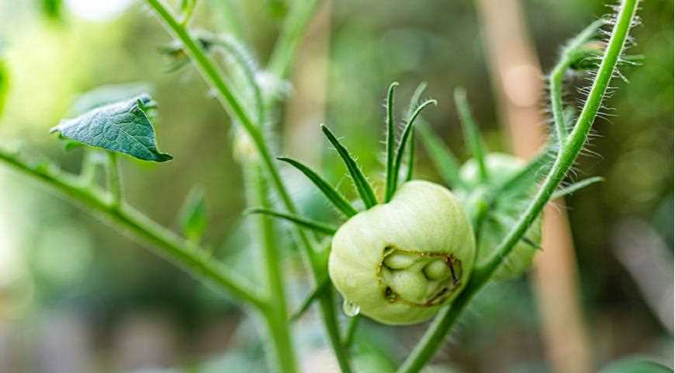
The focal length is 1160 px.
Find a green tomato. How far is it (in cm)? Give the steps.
Position in the image: (404, 255)
Endpoints: (345, 300), (463, 211)
Size in the image = sqrt((463 - 345)**2 + (300 - 211)**2) = 148 px
Physical size ~ 4.0 cm
Depth = focal length * physical size / size in the image = 1160 * 4.0 / 148 = 31.4 cm
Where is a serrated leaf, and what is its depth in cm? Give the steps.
Position in the image: (116, 130)
Endpoints: (54, 127), (172, 158)
Size in the image = sqrt((172 - 54)**2 + (158 - 127)**2) = 122 px
Physical size ~ 3.3 cm
Depth = focal length * physical size / size in the image = 1160 * 3.3 / 122 = 31.4 cm
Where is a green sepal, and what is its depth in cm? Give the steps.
Position in the image: (353, 170)
Endpoints: (323, 124), (374, 205)
Size in the image = sqrt((374 - 323)**2 + (205 - 124)**2) = 96 px
Physical size ~ 2.6 cm
Depth = focal length * physical size / size in the image = 1160 * 2.6 / 96 = 31.4 cm
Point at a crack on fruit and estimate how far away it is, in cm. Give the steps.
Position in the image: (443, 284)
Endpoints: (377, 275), (461, 278)
Size in the image = sqrt((461 - 377)**2 + (278 - 275)**2) = 84 px
Physical size ~ 2.3 cm
Depth = focal length * physical size / size in the image = 1160 * 2.3 / 84 = 31.8 cm
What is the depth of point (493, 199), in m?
0.369
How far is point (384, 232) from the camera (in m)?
0.313
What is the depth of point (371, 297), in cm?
31.9
